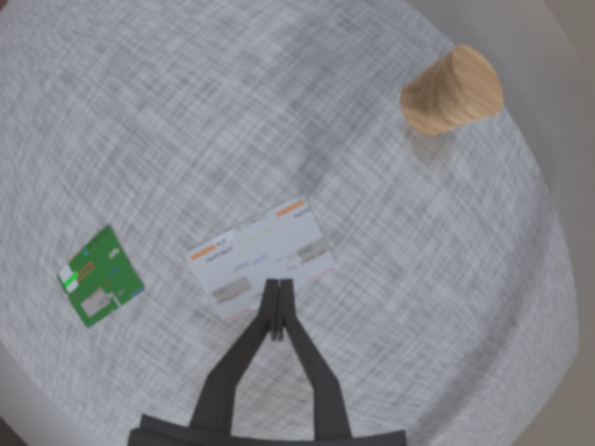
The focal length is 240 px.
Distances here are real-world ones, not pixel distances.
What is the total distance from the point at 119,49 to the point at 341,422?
26.7 centimetres

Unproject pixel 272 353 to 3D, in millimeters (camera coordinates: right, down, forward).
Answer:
(-18, 95, 157)

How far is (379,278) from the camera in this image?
16.2 centimetres

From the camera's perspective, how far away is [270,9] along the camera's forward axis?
134mm

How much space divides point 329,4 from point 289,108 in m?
0.109

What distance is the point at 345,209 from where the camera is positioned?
15.4 cm

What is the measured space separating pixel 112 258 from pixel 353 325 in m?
0.182

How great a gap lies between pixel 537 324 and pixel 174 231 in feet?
1.516

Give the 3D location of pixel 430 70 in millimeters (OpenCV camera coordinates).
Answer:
(82, -94, 113)

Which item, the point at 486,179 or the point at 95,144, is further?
the point at 486,179

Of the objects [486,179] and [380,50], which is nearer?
[380,50]

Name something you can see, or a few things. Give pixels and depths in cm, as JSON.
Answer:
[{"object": "cylinder", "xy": [452, 93], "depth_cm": 10.2}, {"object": "card", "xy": [260, 256], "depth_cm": 14.9}]

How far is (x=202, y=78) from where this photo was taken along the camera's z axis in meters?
0.135

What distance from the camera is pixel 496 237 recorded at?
0.176 meters

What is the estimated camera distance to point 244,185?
0.145 m

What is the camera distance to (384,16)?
0.145 meters

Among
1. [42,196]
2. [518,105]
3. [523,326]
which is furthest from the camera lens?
[518,105]

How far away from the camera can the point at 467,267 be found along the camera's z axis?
173 mm
